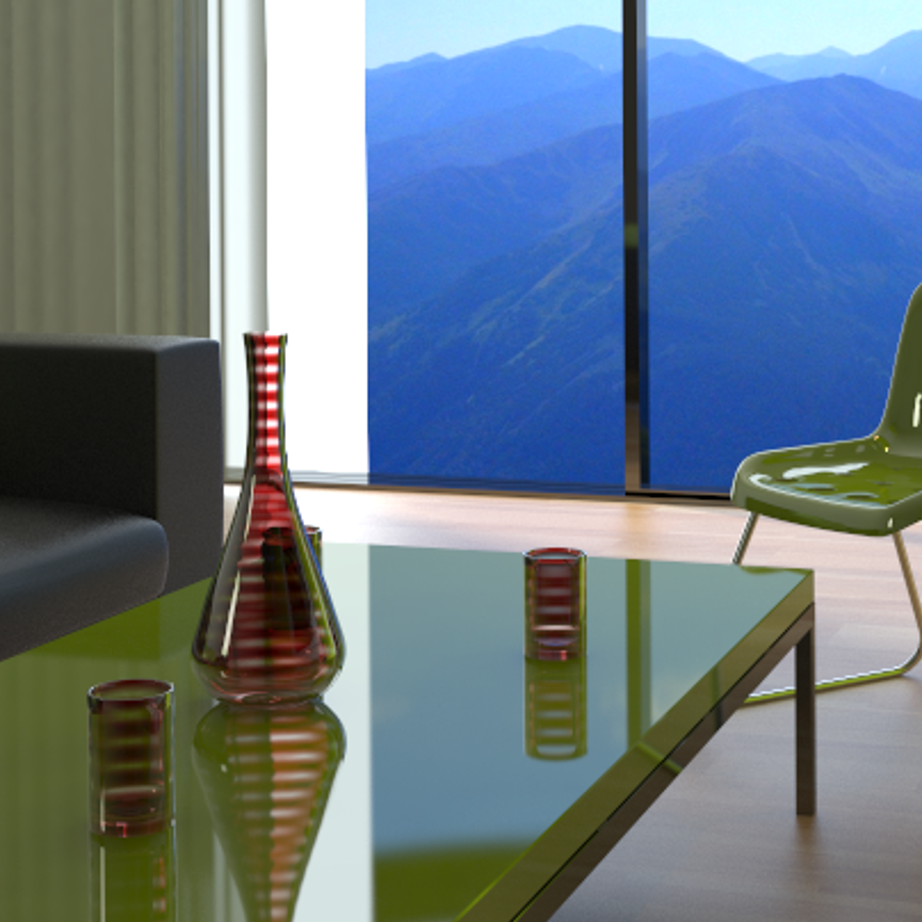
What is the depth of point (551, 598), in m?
2.363
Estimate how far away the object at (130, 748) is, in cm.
177.9
